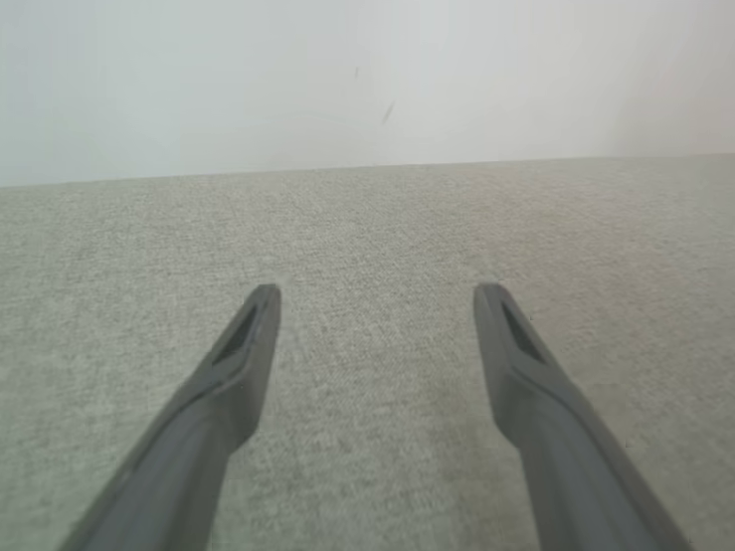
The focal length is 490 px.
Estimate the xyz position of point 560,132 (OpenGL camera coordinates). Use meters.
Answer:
(0.224, 0.166, -0.559)

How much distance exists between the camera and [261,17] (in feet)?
1.25

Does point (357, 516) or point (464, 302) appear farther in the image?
point (464, 302)

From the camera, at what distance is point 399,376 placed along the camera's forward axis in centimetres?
12.5

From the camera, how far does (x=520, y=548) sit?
0.09 meters

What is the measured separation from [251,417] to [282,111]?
1.270 ft

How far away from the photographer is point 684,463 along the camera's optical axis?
111mm

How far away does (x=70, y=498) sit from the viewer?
0.09m

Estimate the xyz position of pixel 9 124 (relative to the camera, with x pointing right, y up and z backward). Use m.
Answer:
(-0.272, 0.114, -0.357)

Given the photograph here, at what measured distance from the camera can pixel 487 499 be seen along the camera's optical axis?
0.10 meters

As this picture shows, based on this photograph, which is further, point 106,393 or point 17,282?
point 17,282

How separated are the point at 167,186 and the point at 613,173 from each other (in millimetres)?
257

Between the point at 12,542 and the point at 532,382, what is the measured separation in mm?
94

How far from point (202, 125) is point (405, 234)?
0.961 feet

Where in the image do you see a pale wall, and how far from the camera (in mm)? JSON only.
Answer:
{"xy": [331, 25], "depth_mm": 404}

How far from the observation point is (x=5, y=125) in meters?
0.36

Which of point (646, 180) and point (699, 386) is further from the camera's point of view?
point (646, 180)

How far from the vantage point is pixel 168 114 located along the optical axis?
0.40 metres
